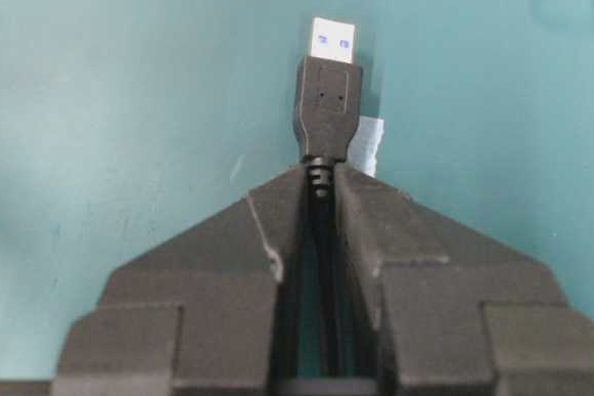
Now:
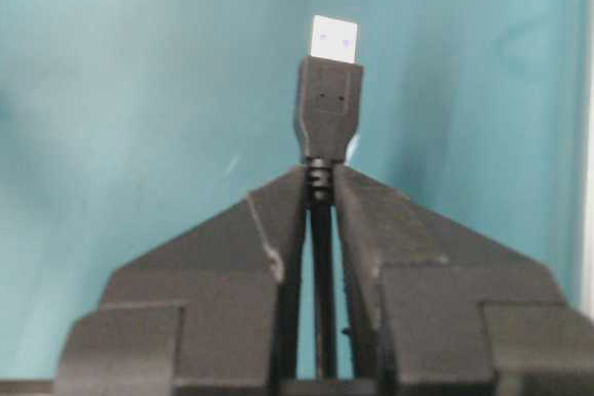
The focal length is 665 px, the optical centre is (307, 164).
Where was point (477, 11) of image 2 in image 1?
out of view
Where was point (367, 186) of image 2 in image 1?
on the gripper
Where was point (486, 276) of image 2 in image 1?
on the gripper
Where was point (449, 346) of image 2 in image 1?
on the gripper
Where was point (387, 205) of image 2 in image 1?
on the gripper
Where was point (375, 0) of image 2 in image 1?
out of view
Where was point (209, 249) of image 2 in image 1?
on the gripper
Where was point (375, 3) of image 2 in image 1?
out of view
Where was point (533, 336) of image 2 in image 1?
on the gripper
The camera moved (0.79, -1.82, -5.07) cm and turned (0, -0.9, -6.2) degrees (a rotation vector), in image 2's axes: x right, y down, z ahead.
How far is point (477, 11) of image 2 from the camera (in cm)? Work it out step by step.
Match in image 1: out of view, so can't triangulate
Estimated depth ≈ 23.3 cm
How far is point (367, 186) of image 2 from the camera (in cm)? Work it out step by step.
Match in image 1: it moves with the camera, so can't triangulate
Estimated depth ≈ 13.5 cm
